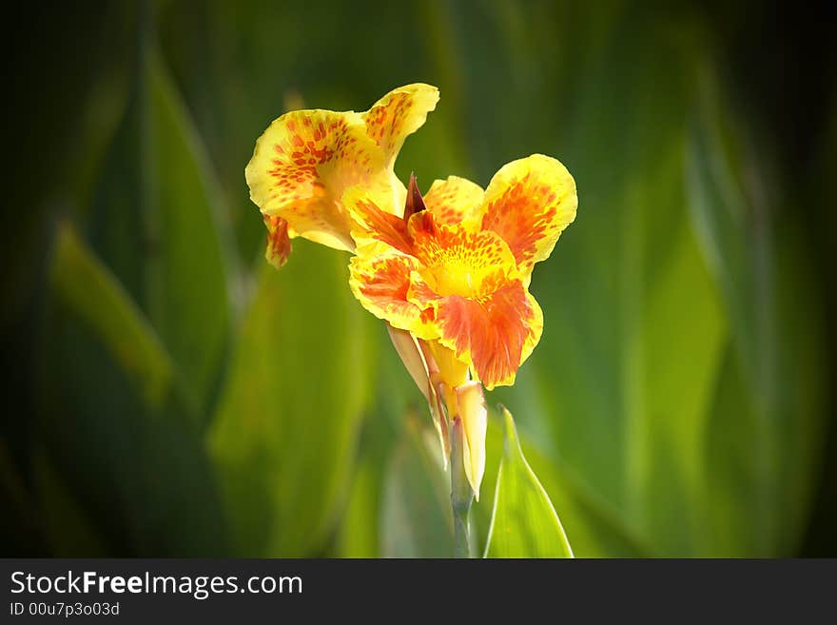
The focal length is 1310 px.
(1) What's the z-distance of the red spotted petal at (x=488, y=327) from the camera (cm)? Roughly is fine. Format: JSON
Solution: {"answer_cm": 33}
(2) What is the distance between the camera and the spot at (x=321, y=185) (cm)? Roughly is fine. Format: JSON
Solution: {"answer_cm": 36}
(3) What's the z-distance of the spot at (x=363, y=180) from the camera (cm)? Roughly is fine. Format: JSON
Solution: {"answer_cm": 35}
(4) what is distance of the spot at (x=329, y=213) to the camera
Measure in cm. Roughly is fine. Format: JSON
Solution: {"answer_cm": 36}
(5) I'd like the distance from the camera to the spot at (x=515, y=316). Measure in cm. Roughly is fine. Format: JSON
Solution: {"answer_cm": 33}
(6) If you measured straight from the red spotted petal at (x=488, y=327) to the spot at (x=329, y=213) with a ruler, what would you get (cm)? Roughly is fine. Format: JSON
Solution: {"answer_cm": 6}
